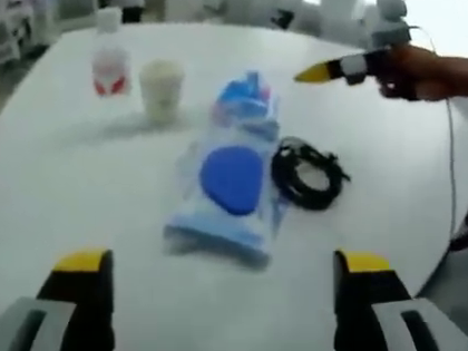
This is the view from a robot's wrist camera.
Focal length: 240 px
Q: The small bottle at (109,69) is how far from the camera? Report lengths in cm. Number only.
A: 26.4
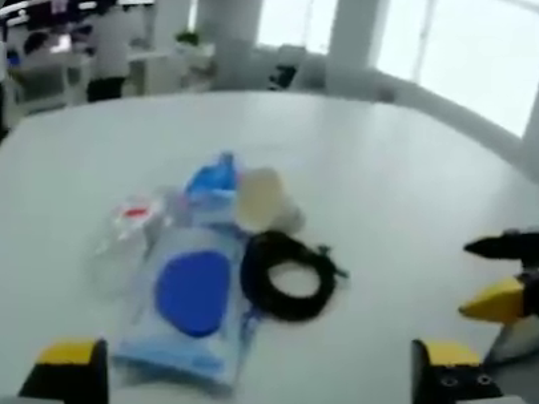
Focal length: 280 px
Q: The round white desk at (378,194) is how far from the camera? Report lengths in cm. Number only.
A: 51.1
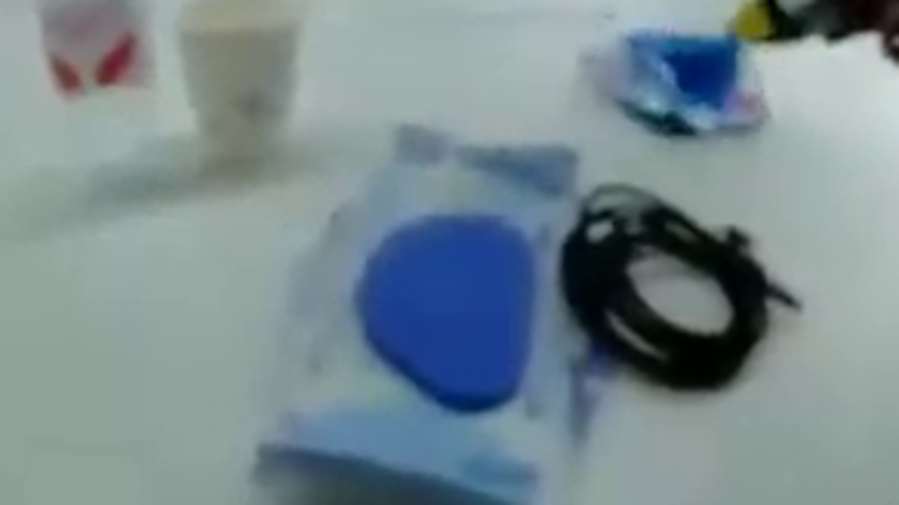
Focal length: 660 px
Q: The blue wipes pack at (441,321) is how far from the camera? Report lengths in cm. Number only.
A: 26.2
